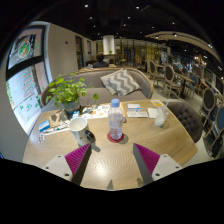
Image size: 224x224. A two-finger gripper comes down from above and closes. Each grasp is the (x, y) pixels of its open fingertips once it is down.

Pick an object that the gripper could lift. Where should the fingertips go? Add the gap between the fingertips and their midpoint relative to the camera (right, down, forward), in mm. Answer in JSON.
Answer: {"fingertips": [[157, 106], [170, 110]], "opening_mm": 90, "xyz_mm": [300, -18, 445]}

